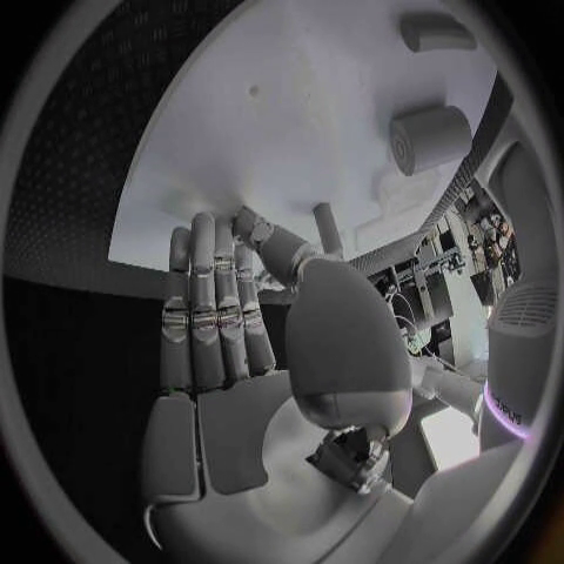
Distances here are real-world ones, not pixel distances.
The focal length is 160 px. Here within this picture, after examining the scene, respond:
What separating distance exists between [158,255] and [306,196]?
0.157 meters

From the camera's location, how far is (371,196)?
14.4 cm

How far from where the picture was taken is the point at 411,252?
480 millimetres

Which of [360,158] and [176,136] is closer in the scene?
[176,136]

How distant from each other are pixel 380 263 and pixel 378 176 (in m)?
0.488

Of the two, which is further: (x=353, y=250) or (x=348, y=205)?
(x=353, y=250)

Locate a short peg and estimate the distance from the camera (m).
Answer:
[328, 225], 0.123 m

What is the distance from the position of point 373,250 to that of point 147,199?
0.413m

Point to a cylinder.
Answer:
[429, 140]

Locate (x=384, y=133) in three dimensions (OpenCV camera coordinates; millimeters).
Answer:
(77, -85, 78)

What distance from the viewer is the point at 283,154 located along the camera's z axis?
0.087 meters

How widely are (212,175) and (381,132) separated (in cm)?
11.8

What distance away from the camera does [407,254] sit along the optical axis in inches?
19.26

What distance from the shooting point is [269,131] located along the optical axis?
0.071 meters

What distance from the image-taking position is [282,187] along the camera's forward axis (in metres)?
0.112

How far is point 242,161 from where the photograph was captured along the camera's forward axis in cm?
8.4

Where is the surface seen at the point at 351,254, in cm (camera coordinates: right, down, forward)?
(15.8, -4.6, 31.3)

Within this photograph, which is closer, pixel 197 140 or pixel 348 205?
pixel 197 140

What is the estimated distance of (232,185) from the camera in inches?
3.81
